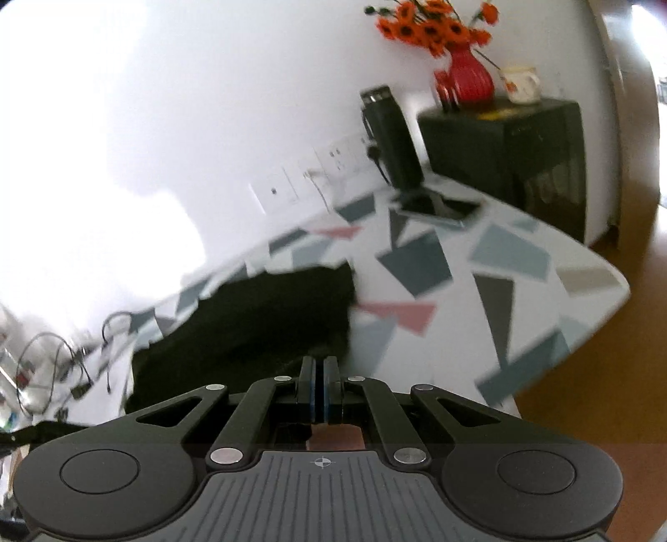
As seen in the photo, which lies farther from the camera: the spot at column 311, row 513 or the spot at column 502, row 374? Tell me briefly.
The spot at column 502, row 374 is deeper.
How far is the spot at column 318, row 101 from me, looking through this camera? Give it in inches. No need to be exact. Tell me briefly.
I'd say 25 in.
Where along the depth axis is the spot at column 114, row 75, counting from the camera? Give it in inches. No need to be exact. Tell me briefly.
Maybe 19 in.
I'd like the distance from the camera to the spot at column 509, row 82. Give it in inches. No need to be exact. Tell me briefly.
Around 18 in.
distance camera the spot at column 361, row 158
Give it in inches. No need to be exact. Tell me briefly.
The depth is 28 in.
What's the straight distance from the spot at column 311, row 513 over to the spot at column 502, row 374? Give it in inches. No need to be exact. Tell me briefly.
Approximately 12 in.
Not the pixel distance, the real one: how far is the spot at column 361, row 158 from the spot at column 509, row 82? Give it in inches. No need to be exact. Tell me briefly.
About 16 in apart.
